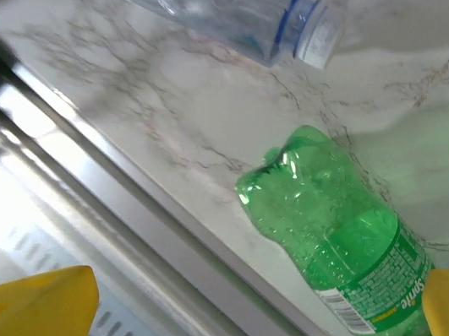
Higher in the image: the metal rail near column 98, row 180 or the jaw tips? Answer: The metal rail near column 98, row 180.
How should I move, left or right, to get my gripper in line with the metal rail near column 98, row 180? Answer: Left.
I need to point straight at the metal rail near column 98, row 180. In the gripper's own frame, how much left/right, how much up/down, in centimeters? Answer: Left: 11.9 cm and down: 4.4 cm.
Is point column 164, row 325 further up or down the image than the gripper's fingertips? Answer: Down.
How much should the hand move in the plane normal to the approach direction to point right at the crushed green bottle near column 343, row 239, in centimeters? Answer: Right: 4.0 cm and down: 3.1 cm.
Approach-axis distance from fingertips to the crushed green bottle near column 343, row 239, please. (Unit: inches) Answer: About 2.3 in.
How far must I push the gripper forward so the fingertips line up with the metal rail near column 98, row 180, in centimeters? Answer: About 14.1 cm.
